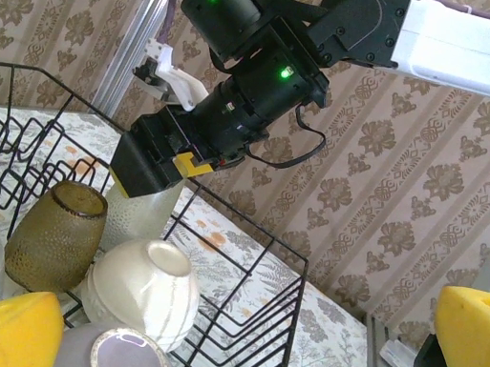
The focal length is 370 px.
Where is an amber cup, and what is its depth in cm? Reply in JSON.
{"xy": [50, 250], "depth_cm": 30.2}
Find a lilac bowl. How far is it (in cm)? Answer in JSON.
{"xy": [105, 362], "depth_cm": 21.9}
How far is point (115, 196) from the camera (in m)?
0.407
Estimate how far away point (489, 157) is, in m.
0.643
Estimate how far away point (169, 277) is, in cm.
32.5
